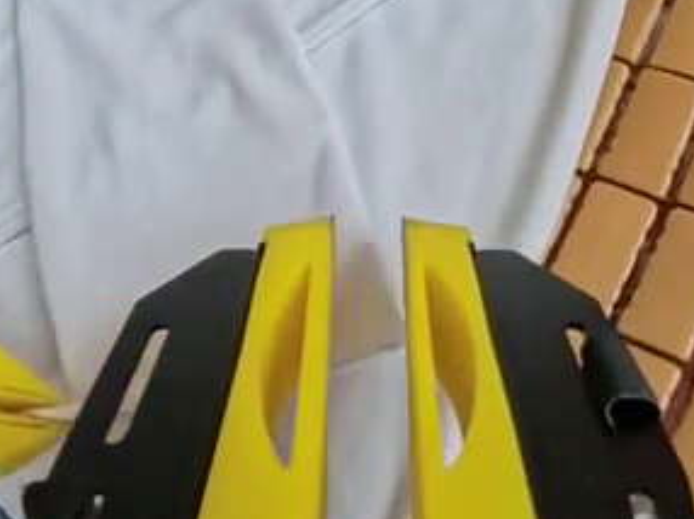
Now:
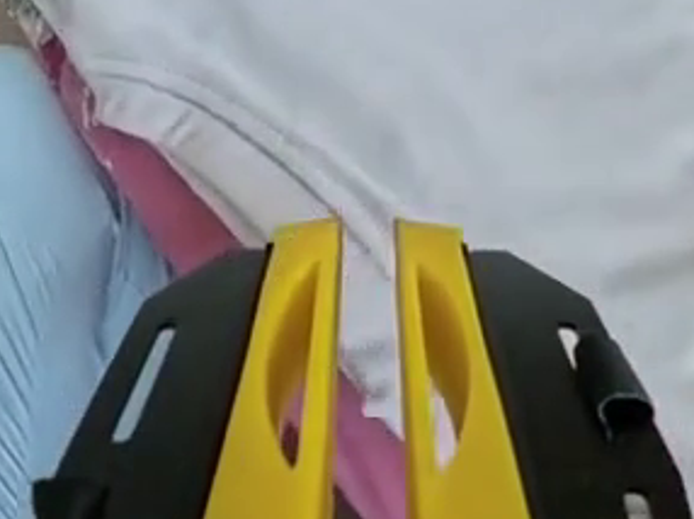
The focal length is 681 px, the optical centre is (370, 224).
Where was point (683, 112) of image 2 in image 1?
[254, 178]
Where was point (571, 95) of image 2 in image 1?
[157, 205]
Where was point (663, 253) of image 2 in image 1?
hidden
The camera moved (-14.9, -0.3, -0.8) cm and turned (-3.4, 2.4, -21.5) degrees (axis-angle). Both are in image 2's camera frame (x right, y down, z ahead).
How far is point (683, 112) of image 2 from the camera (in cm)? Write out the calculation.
Same point in image 1: (254, 178)
Lens distortion: too large to triangulate
Estimated depth ≈ 22.8 cm
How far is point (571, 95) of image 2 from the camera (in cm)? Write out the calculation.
Same point in image 1: (157, 205)
Lens distortion: too large to triangulate
Estimated depth ≈ 24.0 cm
